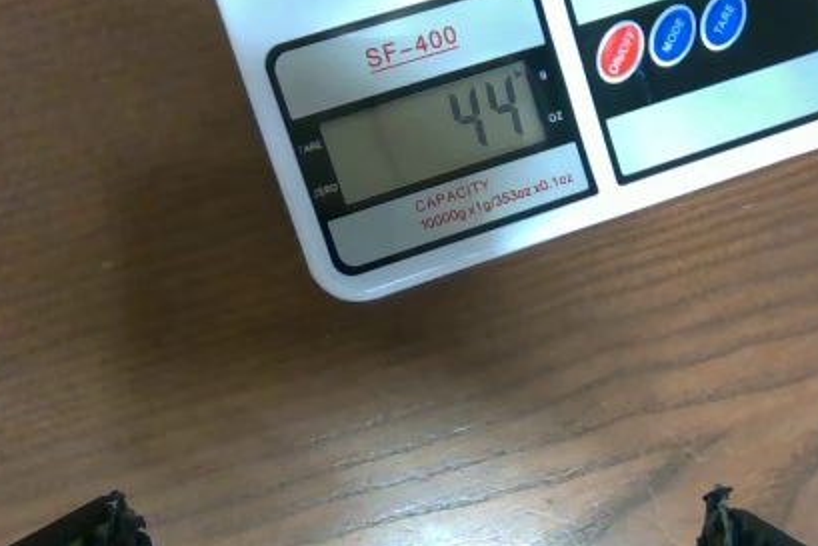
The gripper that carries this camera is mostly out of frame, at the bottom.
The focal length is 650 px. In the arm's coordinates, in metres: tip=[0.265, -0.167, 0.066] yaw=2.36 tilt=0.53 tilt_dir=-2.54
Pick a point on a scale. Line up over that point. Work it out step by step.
Scale: pixel (499, 97)
Going straight down, the gripper lands at: (390, 465)
Error right in the image ≈ 0.024 m
Error up in the image ≈ 0.090 m
Image right, in the arm's axes = (cos(yaw), sin(yaw)) = (cos(2.36), sin(2.36)) = (-0.710, 0.704)
Image up, in the arm's axes = (-sin(yaw), cos(yaw)) = (-0.704, -0.710)
Move = error right × image right + error up × image up = 0.024 × (-0.710, 0.704) + 0.090 × (-0.704, -0.710) = (-0.080, -0.047) m
Target = tip + move = (0.265, -0.167) + (-0.080, -0.047) = (0.185, -0.214) m
Distance to move = √((-0.080)² + (-0.047)²) = 0.093 m
Lined up before moving (within 0.02 m)? 0.093 ≥ 0.02, so no
